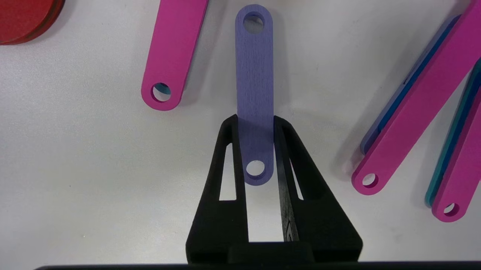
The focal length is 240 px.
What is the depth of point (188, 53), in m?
0.12
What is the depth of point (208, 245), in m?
0.07
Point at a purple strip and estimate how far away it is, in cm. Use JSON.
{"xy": [255, 67], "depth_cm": 11.2}
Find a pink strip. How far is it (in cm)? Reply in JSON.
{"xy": [173, 53], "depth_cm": 11.6}
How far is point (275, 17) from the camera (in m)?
0.12
